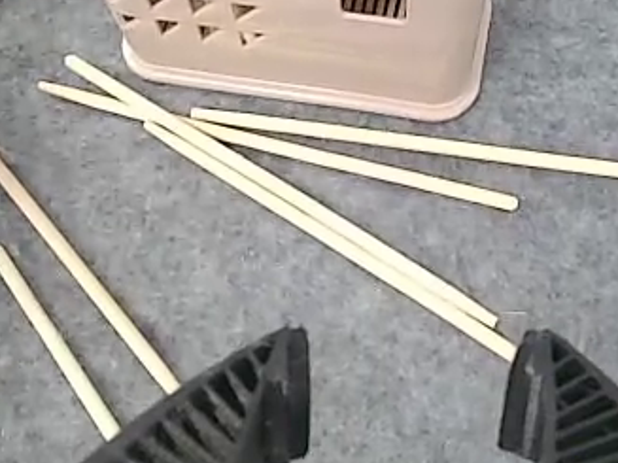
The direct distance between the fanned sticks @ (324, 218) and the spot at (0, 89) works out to 14.2 centimeters.
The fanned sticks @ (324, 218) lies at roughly 31.2 centimeters from the camera.
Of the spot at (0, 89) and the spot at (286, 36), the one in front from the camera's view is the spot at (286, 36).
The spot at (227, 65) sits 32.8 centimeters from the camera.
